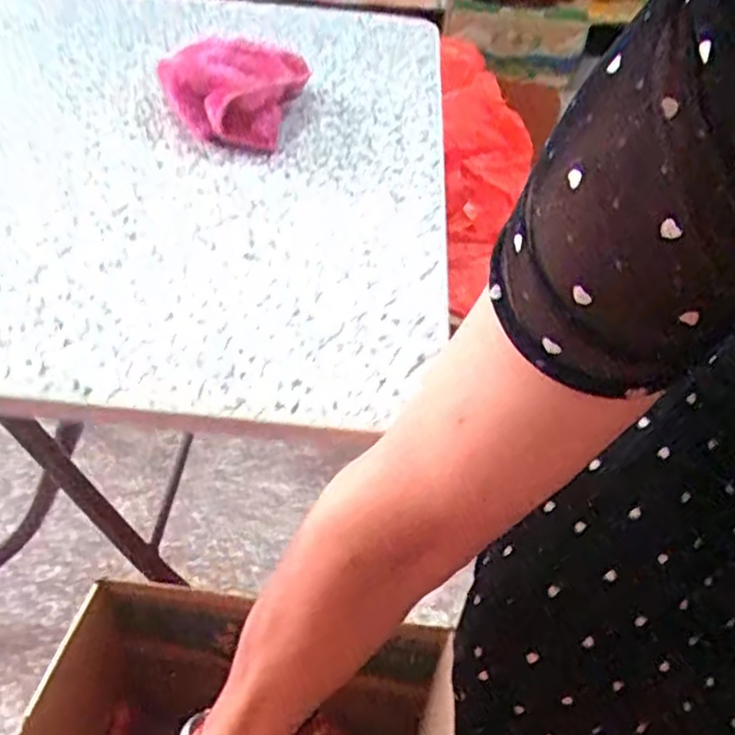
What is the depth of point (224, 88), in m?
0.589
